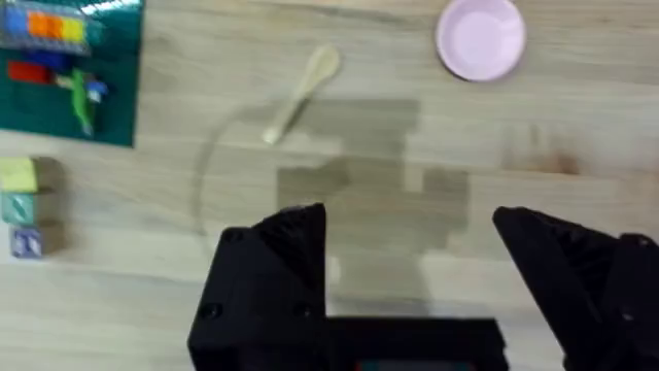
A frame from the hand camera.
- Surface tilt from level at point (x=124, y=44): 3°
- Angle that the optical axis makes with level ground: 85°
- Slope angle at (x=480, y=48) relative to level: 1°
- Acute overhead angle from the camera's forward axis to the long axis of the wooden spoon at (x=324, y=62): 36°
